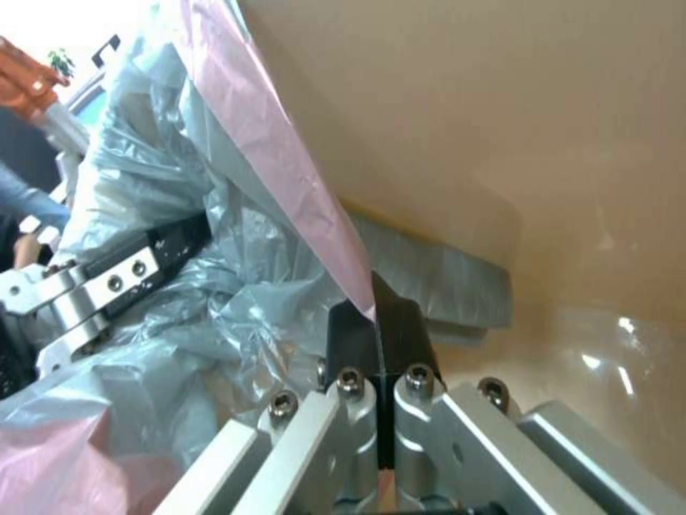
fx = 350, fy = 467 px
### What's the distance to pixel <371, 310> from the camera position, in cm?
approximately 11.6cm

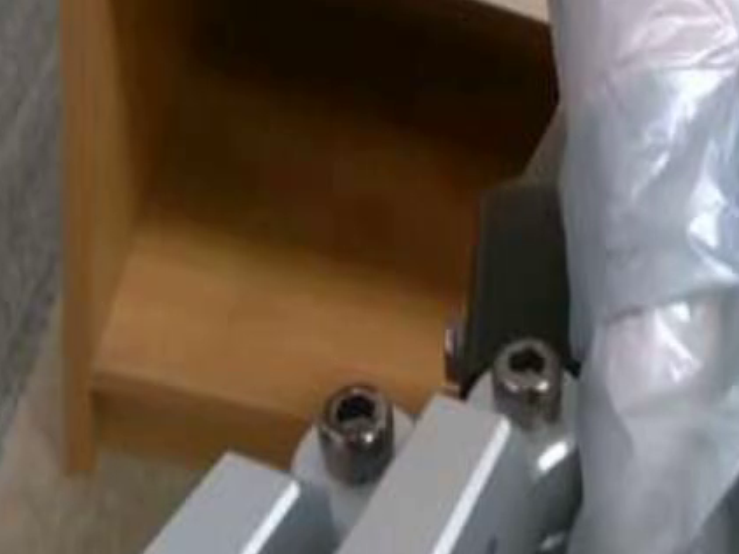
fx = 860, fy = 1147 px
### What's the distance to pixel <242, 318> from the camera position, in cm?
approximately 47.3cm

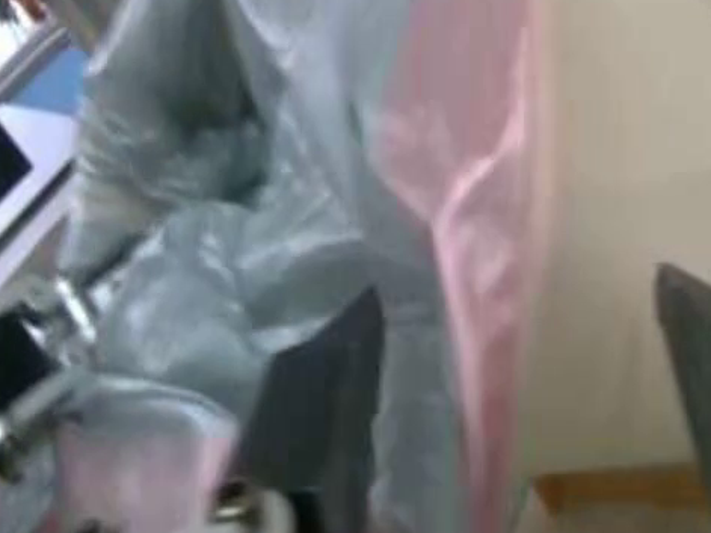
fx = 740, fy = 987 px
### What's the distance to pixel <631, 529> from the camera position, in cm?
approximately 59.7cm

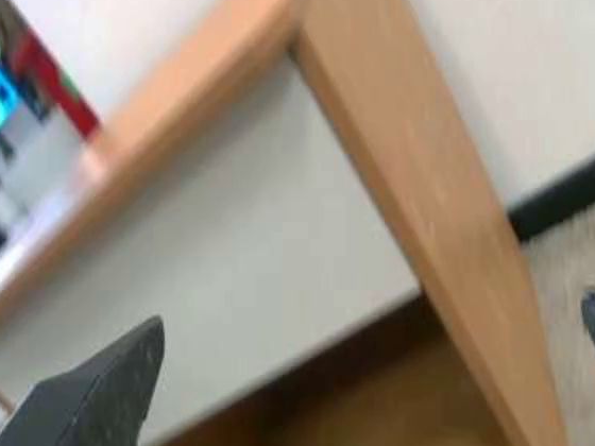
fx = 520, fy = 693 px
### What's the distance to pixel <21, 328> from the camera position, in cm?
approximately 43.2cm

